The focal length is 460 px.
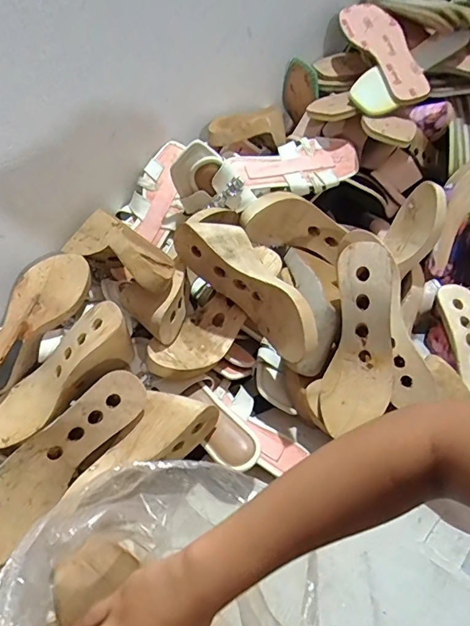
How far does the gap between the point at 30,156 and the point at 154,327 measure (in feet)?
0.887

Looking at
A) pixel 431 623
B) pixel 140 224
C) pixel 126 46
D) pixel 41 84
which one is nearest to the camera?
pixel 431 623

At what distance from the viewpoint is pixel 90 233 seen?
64.0 cm

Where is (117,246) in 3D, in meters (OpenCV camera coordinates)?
(-0.139, -0.079, 0.546)

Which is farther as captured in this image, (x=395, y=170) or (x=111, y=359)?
(x=395, y=170)

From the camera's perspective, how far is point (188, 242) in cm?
58.9

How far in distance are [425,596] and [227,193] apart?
0.543 metres

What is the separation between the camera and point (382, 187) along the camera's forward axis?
73.3 cm

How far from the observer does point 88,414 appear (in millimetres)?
513

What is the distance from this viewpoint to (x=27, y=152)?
58.0 cm

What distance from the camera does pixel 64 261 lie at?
61.7cm

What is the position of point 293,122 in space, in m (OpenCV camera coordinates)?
(0.108, -0.354, 0.864)

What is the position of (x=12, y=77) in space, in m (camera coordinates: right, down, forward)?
(-0.250, -0.265, 0.519)

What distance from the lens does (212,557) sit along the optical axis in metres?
0.329

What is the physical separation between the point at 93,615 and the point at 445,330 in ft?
1.826

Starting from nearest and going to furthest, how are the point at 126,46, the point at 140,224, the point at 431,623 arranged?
the point at 431,623 → the point at 126,46 → the point at 140,224

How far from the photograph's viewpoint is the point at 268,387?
62.8 centimetres

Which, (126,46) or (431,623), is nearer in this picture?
(431,623)

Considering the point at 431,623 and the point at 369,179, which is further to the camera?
the point at 369,179

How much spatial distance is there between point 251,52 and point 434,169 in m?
0.374

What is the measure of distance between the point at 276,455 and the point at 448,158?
0.593 meters

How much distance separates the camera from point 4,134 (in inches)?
21.54

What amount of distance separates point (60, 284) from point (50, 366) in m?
0.106
